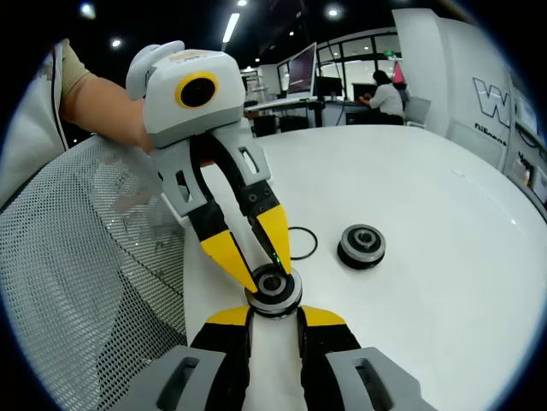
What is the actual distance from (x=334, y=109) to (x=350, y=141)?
1688 mm

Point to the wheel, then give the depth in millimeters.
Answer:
(273,287), 119 millimeters

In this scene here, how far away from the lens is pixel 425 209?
19.0 cm

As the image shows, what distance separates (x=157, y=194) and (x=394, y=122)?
2114 millimetres

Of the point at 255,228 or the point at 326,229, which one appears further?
the point at 326,229

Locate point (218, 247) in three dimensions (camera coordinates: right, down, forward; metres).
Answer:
(-0.036, 0.019, 0.107)

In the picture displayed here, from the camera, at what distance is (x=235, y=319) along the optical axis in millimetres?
87

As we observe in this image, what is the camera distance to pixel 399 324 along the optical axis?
0.095 m

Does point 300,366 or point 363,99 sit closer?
point 300,366

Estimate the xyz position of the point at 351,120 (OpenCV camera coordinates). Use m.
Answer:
(0.852, -1.082, 1.705)

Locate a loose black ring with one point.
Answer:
(299, 242)

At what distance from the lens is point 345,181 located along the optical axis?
0.870 feet

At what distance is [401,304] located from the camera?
0.107m

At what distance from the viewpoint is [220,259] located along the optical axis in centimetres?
10.7

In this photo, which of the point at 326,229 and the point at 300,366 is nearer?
the point at 300,366

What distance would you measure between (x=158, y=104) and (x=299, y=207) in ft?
0.610

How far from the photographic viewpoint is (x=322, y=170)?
0.985 ft

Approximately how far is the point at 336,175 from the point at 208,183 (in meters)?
0.225

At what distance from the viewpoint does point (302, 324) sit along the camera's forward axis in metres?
0.087
